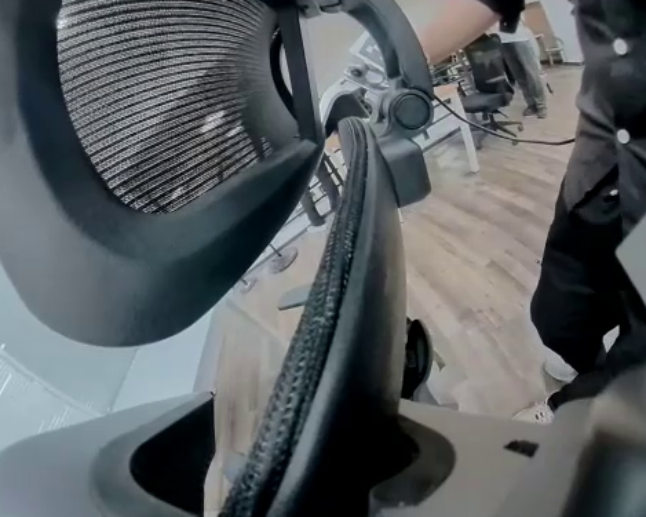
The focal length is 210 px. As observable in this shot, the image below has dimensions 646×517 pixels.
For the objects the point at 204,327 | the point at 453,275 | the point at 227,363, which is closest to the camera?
the point at 204,327

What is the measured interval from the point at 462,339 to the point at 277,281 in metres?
1.591

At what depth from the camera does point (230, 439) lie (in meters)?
0.980

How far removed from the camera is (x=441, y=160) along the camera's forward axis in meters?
2.023

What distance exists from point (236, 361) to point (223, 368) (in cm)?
16.3

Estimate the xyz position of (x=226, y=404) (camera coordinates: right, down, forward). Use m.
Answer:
(-0.709, 1.123, 1.232)

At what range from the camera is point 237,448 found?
90.7cm

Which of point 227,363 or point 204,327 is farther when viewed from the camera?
point 227,363

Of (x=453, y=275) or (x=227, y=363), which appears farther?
(x=227, y=363)

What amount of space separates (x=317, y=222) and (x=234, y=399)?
185.0 cm

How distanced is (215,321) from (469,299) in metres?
1.173

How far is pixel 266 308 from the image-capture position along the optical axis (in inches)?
69.88

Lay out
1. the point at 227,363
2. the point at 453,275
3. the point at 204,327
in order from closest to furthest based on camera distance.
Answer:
the point at 204,327 < the point at 453,275 < the point at 227,363

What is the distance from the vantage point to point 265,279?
7.106 feet

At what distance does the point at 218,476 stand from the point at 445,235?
2.138m

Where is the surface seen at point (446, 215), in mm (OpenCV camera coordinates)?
(891, -320, 1448)

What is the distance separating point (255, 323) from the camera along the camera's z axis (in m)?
1.054

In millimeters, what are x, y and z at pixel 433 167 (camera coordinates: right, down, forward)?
(1125, -927, 2018)

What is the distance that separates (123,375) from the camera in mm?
797

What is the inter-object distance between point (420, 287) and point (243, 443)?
1455 mm

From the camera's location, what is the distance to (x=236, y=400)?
122.9 cm

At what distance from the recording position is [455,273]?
110.1cm
